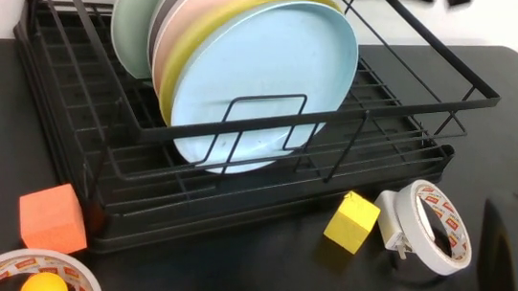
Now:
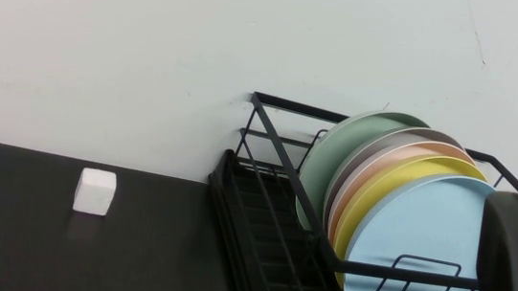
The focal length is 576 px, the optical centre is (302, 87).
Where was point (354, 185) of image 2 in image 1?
[173, 25]
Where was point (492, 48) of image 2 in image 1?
out of view
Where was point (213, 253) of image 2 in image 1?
[21, 123]
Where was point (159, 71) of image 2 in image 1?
out of view
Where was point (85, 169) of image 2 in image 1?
out of view
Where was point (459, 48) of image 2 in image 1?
out of view
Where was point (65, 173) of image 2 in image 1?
out of view
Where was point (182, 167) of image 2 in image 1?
out of view
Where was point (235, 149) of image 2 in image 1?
out of view
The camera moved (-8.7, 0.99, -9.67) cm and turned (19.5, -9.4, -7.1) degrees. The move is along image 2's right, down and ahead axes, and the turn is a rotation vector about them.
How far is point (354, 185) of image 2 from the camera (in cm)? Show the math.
Match in image 1: (173, 25)
Lens distortion: small
Without the rotation = (173, 25) rotated by (-19.5, 9.4, 7.1) degrees = (265, 213)
Disparity in x = 265 − 354 = -89 px
Pixels from centre = 265 − 302 = -37 px
Depth = (focal length × move right − pixels from centre × move ahead) ÷ disparity = (576 × (-8.7) − (-37) × (-9.67)) ÷ (-89) = (-5011.2 − 357.79) ÷ (-89) = -5368.99 ÷ (-89) = 60.3 cm
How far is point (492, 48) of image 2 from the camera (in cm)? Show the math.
Match in image 1: out of view, so can't triangulate
Estimated depth ≈ 82.3 cm
